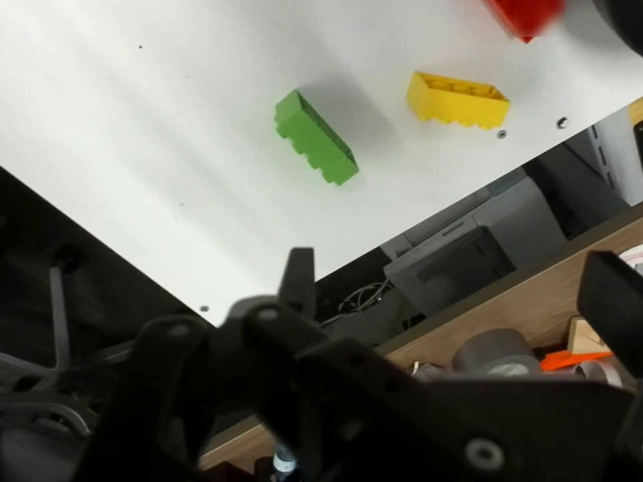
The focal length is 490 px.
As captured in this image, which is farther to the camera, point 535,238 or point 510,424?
point 535,238

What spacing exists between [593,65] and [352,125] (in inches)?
7.29

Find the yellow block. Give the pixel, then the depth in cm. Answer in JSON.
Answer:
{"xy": [457, 102], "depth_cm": 32.2}

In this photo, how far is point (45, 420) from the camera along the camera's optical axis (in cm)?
109.4

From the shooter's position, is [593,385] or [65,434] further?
[65,434]

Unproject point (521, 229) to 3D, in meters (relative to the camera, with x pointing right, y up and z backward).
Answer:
(0.485, 0.027, -1.161)

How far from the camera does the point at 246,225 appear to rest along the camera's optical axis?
1.317 feet

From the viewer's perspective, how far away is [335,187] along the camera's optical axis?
389mm

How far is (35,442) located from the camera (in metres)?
1.047

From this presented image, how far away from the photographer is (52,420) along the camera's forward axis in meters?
1.099

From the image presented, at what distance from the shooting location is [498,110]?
0.331m

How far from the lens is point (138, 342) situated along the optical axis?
10.5cm

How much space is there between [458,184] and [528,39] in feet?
0.421

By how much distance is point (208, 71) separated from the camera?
319 millimetres

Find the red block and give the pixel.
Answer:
(522, 15)

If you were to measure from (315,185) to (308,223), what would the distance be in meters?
0.038

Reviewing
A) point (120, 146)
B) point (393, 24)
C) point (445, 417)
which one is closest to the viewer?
point (445, 417)

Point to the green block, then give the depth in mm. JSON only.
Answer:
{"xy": [316, 141], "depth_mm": 325}

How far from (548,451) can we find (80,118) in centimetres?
33.6

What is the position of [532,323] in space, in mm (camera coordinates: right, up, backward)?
(304, -119, -687)
